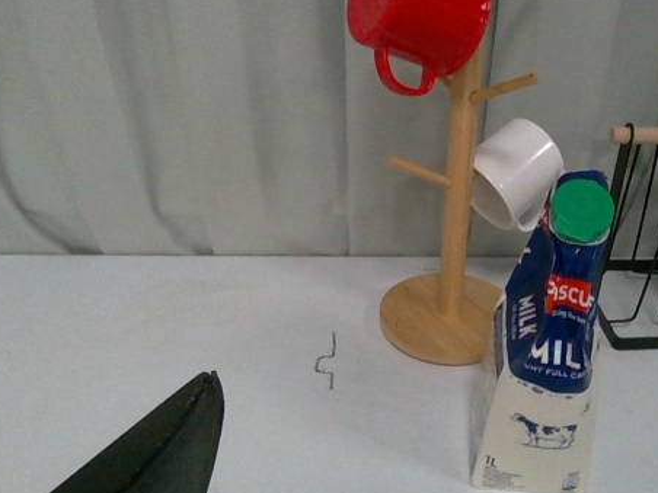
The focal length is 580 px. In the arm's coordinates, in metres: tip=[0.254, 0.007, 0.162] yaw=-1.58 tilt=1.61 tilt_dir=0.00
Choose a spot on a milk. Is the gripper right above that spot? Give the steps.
Milk: at (551, 351)
Spot straight below the gripper: below the image
Error right in the image ≈ 0.073 m
Error up in the image ≈ 0.156 m
Image right, in the arm's axes = (cos(yaw), sin(yaw)) = (cos(-1.58), sin(-1.58)) = (-0.009, -1.000)
Image up, in the arm's axes = (-sin(yaw), cos(yaw)) = (1.000, -0.009)
Move = error right × image right + error up × image up = 0.073 × (-0.009, -1.000) + 0.156 × (1.000, -0.009) = (0.155, -0.074) m
Target = tip + move = (0.254, 0.007) + (0.155, -0.074) = (0.409, -0.067) m
Length of the move = √(0.155² + (-0.074)²) = 0.172 m
Lined up (within 0.02 m)? 0.172 ≥ 0.02, so no
